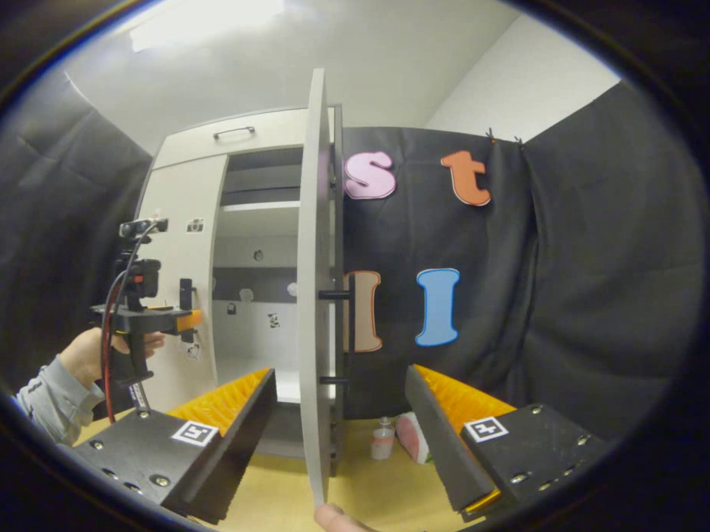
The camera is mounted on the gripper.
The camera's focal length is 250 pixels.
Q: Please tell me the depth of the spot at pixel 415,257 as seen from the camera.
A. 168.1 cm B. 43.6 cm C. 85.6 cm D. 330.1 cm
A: C
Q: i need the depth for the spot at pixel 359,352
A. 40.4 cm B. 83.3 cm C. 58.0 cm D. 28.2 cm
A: B
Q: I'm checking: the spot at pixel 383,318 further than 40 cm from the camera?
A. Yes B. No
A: A
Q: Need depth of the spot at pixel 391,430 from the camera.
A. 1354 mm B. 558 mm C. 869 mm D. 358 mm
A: B
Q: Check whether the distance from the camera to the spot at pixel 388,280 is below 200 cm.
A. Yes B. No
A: A
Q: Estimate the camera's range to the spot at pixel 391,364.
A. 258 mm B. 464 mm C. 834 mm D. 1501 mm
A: C
